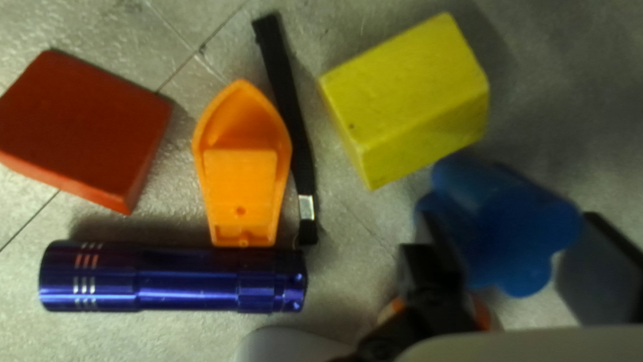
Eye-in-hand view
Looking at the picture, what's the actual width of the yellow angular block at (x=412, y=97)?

approximately 4.2 cm

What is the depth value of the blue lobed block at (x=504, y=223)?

approximately 13.7 cm

